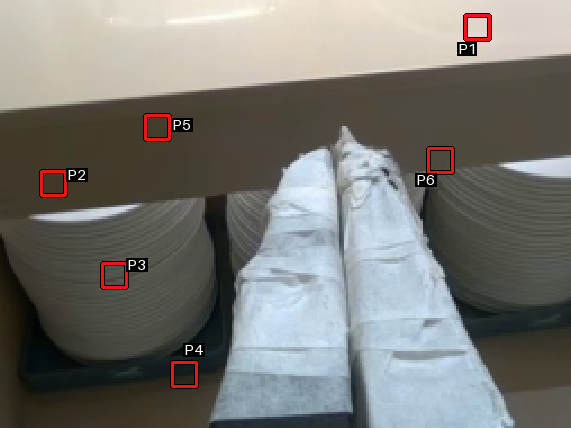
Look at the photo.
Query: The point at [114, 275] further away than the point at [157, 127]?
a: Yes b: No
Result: a
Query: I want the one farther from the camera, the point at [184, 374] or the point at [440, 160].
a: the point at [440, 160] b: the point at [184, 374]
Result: b
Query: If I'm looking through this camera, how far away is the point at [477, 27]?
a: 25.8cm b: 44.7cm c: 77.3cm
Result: b
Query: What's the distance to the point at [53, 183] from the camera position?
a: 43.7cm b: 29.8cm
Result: a
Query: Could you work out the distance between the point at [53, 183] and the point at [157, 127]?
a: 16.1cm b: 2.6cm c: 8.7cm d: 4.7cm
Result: c
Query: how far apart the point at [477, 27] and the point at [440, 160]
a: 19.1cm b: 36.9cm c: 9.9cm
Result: c
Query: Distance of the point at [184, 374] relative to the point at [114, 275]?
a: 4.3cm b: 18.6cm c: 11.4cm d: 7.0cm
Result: b
